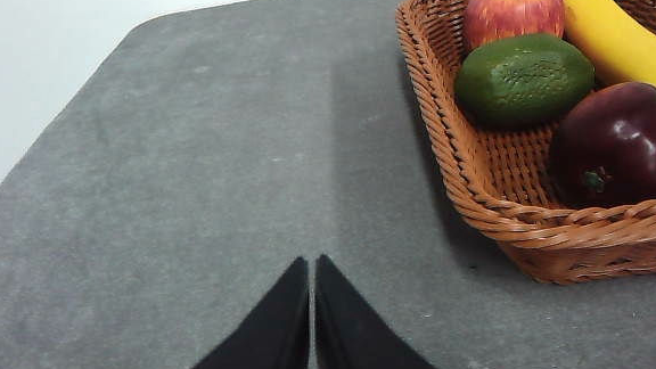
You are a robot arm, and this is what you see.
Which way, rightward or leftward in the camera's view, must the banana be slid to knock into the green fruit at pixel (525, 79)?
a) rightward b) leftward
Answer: b
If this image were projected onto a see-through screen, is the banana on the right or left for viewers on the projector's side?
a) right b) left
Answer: a
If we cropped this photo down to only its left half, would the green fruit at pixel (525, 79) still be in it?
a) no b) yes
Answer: a
